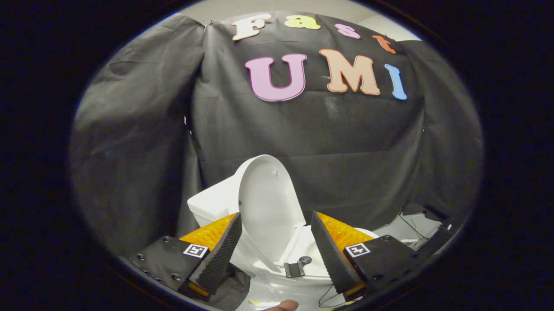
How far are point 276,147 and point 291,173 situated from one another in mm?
177

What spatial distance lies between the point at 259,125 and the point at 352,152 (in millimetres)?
526

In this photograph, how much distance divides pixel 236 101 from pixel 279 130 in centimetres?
28.9

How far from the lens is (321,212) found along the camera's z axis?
30.09 inches

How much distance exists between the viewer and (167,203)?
1.380ft

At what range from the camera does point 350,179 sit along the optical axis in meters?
0.739

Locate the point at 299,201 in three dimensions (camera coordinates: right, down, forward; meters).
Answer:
(0.104, 0.259, 0.761)

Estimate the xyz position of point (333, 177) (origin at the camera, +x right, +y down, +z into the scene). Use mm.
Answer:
(288, 101, 739)

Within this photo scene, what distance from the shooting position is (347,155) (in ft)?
2.339

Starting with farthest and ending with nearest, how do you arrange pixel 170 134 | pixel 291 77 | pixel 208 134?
pixel 208 134
pixel 291 77
pixel 170 134

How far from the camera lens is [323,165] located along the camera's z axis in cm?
72.8

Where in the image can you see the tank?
(212, 203)

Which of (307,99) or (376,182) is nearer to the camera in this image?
(307,99)

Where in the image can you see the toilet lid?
[268,207]

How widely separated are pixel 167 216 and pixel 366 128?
108.0 cm

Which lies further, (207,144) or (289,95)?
(207,144)

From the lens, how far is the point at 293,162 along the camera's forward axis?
28.67 inches

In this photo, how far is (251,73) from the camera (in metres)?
0.599

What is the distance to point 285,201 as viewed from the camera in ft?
1.639
